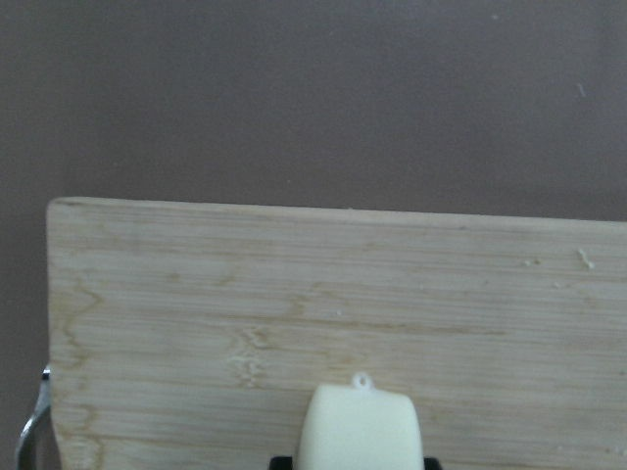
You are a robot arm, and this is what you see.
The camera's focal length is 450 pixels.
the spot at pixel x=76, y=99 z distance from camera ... 17 cm.
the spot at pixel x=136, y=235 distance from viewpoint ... 16 cm.
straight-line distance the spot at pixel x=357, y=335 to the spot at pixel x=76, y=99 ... 14 cm.
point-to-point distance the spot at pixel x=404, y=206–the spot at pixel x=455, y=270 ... 3 cm.
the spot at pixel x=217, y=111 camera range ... 17 cm.
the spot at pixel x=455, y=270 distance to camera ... 15 cm.
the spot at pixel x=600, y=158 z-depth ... 17 cm.
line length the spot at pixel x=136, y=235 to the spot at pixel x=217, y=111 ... 5 cm.
